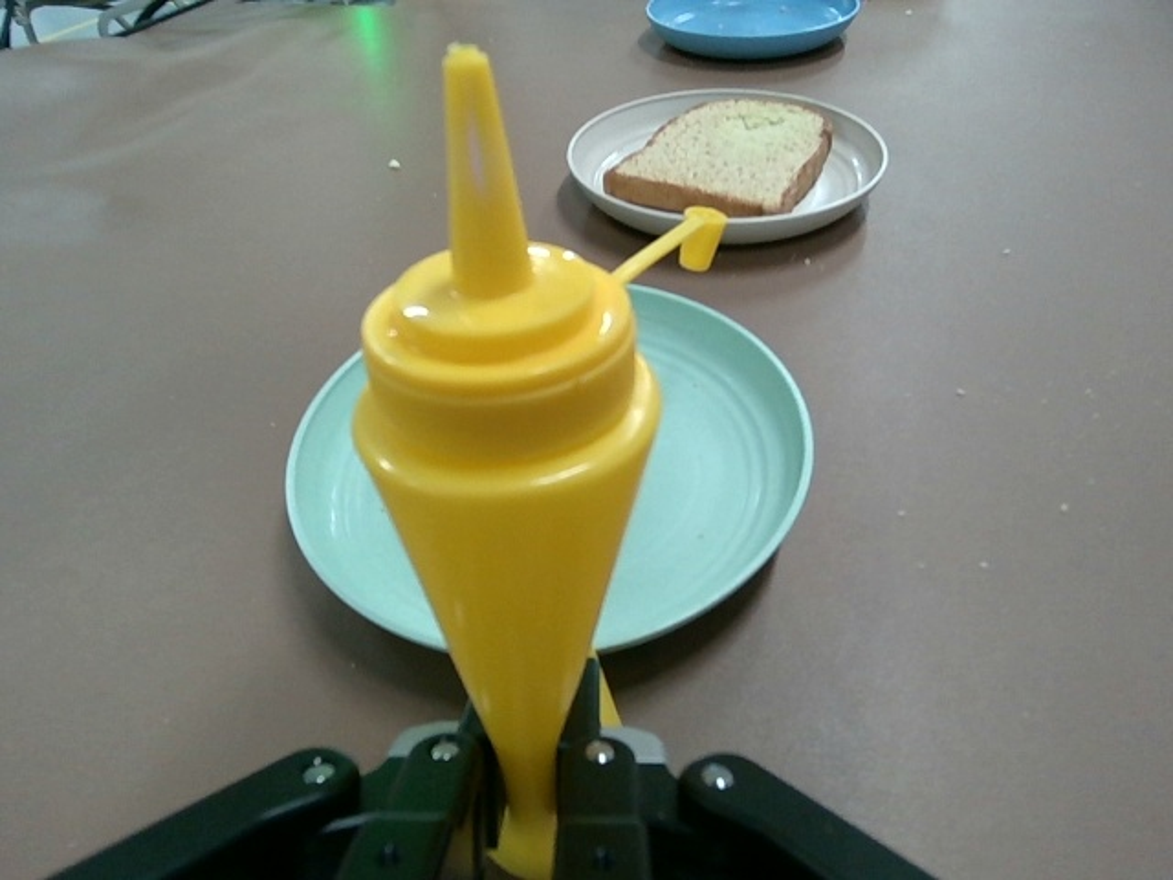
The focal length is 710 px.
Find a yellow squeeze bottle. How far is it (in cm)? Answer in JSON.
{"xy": [506, 413], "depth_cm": 8.3}
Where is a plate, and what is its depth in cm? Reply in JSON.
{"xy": [726, 477], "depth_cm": 27.5}
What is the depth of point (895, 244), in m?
0.40
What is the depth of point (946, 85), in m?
0.56
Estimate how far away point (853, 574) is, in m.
0.25
